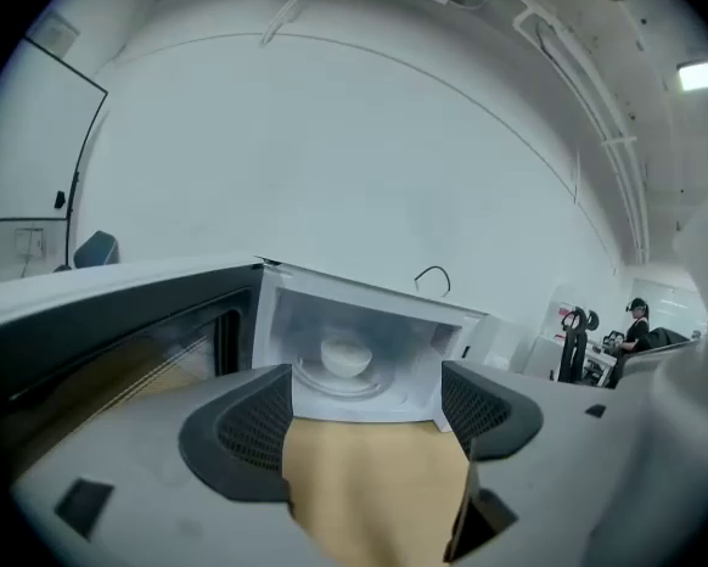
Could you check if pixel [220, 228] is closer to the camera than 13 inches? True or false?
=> False
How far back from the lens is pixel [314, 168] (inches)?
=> 25.6 inches
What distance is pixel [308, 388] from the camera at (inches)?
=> 11.0 inches
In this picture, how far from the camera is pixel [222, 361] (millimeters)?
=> 152 millimeters
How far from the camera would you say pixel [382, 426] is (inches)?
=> 10.9 inches
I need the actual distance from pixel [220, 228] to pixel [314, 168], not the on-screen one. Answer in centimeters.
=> 45.1 centimeters
